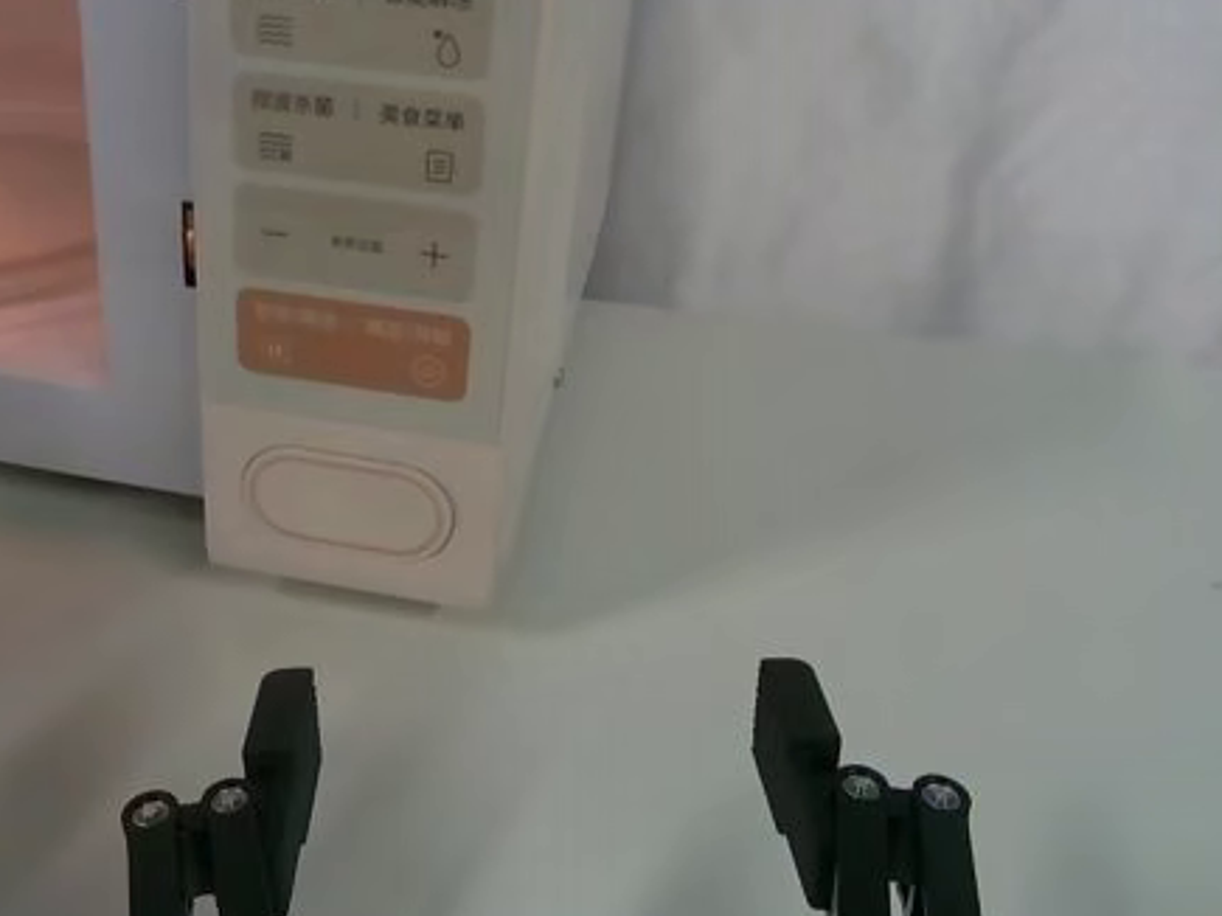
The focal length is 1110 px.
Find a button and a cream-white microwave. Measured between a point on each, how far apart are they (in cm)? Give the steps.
Button: at (332, 498), depth ≈ 29.1 cm
Cream-white microwave: at (108, 40), depth ≈ 25.2 cm
Offset across the image ≈ 12.0 cm
Depth offset = 29.1 - 25.2 = 3.9 cm
Straight-line distance = sqrt(offset across the image^2 + depth offset^2) = sqrt(12.0^2 + 3.9^2) = 12.6 cm
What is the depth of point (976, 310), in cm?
59.5
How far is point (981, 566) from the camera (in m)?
0.36
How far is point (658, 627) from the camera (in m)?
0.32
